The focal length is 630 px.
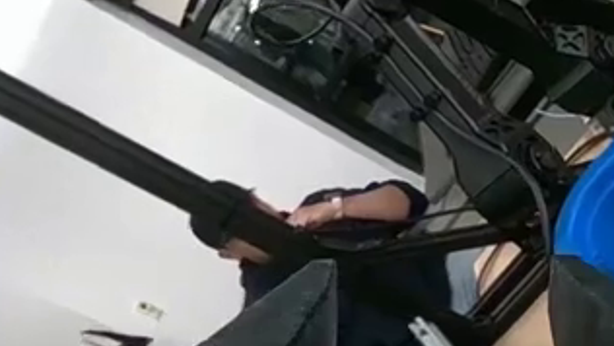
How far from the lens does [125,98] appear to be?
3.644 m

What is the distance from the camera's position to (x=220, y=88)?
3.752m

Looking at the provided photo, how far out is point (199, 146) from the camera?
3.663 meters

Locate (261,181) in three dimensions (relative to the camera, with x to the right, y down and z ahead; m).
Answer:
(-0.246, 0.051, 3.686)

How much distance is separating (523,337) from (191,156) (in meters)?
3.064

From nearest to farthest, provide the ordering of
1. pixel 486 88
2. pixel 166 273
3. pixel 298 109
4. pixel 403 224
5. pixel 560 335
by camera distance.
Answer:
pixel 560 335 < pixel 486 88 < pixel 403 224 < pixel 166 273 < pixel 298 109

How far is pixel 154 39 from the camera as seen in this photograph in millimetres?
3736

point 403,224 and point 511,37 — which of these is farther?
point 403,224

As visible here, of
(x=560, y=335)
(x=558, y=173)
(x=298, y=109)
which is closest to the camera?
(x=560, y=335)

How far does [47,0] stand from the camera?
12.053 ft

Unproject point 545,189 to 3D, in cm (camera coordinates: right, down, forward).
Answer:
(18.2, 1.3, 46.4)

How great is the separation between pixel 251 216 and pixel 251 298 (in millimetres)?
1106

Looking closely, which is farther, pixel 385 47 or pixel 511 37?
pixel 511 37

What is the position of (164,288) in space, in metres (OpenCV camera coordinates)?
(-0.711, 0.589, 3.331)

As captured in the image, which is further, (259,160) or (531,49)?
(259,160)

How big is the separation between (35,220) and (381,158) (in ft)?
6.192

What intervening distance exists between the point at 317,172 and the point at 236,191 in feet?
9.817

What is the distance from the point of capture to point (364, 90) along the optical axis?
12.662 feet

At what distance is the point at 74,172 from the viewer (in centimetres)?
333.4

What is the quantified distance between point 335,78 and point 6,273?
201.2 cm

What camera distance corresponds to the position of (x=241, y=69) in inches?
150.06

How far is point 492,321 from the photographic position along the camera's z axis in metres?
0.790

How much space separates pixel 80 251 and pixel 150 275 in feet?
1.150
